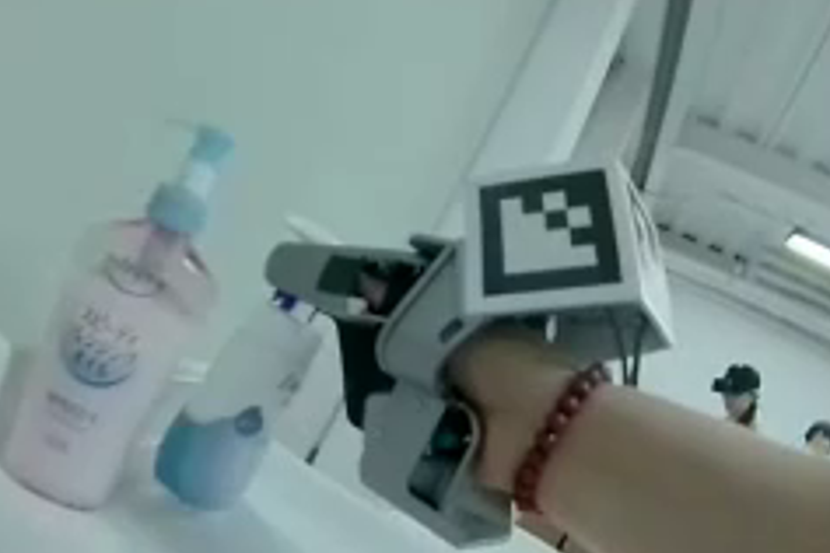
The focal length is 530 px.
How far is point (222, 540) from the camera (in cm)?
27.4
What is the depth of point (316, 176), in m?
0.76
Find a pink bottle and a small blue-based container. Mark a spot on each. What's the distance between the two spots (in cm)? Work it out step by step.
Pink bottle: at (96, 369), depth ≈ 22.1 cm
Small blue-based container: at (208, 442), depth ≈ 28.0 cm
Offset in the image plane ≈ 5.5 cm
Depth offset = 28.0 - 22.1 = 5.9 cm
Straight-line distance = sqrt(offset in the image plane^2 + depth offset^2) = sqrt(5.5^2 + 5.9^2) = 8.1 cm
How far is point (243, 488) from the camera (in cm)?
30.0
